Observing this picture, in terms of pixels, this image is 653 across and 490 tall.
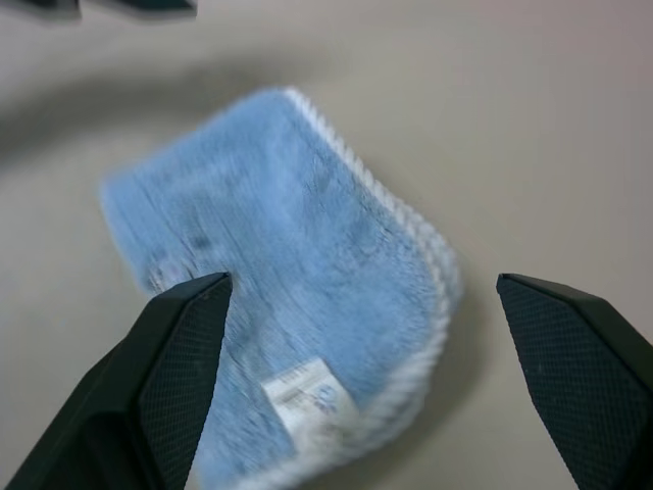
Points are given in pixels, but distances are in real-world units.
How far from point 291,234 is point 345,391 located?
0.07 m

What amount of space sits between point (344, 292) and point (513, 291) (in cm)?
8.8

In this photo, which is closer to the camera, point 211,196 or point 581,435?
point 581,435

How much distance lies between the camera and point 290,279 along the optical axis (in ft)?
0.59

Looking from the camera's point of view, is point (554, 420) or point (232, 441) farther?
point (232, 441)

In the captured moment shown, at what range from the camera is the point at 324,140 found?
198mm

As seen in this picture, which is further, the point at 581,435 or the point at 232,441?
the point at 232,441

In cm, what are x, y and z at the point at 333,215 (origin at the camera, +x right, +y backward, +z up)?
(0.5, -18.6, 1.3)

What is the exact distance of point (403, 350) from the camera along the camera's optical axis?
0.15 m

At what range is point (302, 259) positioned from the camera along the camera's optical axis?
183mm

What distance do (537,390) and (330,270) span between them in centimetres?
10.5

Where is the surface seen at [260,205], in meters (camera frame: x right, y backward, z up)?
(-0.030, -0.197, 0.019)

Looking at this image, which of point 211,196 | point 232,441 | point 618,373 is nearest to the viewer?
point 618,373

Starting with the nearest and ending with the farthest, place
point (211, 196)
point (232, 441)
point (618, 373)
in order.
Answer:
point (618, 373) → point (232, 441) → point (211, 196)

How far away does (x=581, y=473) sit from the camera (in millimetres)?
71

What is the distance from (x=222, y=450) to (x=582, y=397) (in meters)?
0.12

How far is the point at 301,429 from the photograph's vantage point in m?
0.14

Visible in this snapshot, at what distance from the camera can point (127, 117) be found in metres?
0.24

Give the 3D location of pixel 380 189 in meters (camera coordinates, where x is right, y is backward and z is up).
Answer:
(0.027, -0.186, 0.026)

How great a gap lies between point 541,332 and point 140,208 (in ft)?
0.59

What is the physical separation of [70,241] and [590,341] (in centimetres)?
20.8

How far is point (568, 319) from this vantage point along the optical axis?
7.5cm

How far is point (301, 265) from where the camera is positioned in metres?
0.18
